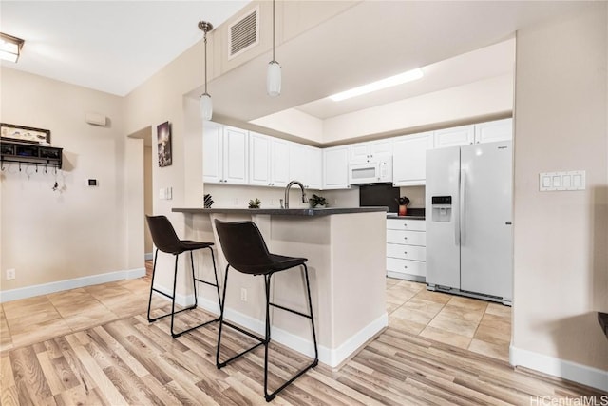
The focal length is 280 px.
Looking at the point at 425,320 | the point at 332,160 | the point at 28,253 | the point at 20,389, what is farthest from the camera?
the point at 332,160

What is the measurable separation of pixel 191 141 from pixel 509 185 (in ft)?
11.4

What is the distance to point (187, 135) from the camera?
9.64 ft

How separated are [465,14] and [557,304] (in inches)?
71.5

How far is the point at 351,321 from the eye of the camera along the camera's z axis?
80.1 inches

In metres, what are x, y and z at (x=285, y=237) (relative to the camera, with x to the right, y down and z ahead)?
(-0.14, 0.26, 2.09)

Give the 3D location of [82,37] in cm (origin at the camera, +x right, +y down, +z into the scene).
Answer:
(-206, -154, 258)

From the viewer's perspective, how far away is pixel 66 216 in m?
3.54

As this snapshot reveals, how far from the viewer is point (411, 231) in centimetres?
391

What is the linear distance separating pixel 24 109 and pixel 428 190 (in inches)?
195

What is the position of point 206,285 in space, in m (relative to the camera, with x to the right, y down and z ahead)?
(-0.99, 0.84, 2.82)

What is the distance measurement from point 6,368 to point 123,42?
2.78 m

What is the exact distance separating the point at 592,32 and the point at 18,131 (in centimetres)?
512

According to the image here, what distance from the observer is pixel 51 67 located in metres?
3.16

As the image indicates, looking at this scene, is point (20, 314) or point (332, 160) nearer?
point (20, 314)

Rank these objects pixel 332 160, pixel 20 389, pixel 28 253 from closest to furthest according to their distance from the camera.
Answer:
pixel 20 389 < pixel 28 253 < pixel 332 160

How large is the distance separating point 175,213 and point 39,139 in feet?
6.40

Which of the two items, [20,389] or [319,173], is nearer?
[20,389]

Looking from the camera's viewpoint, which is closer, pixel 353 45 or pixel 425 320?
pixel 353 45

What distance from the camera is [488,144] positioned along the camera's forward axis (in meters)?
3.11

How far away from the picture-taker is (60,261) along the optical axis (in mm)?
3504

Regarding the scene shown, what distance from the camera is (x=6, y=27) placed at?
2.42m

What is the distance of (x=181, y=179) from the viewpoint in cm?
293
